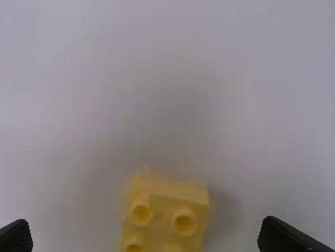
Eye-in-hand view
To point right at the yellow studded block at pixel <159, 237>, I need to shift 5 mm right and 2 mm down.
